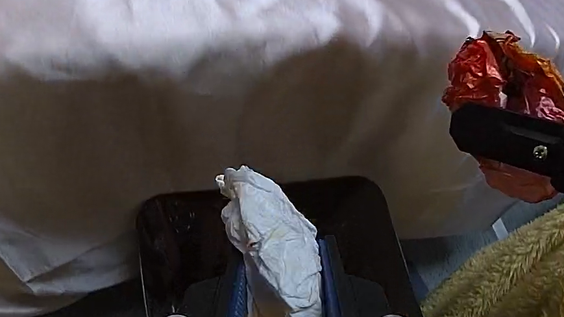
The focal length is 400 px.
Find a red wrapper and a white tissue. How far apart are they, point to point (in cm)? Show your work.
Red wrapper: pixel (492, 71), depth ≈ 12.6 cm
White tissue: pixel (276, 241), depth ≈ 9.8 cm
Gap in the image plane ≈ 9.0 cm
Depth gap = 12.6 - 9.8 = 2.8 cm
Total distance = √(gap in the image plane² + depth gap²) = √(9.0² + 2.8²) = 9.4 cm
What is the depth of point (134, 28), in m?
0.14
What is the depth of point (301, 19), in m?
0.17
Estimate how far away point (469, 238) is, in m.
0.60
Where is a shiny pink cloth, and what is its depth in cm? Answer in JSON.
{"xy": [34, 28], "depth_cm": 12.7}
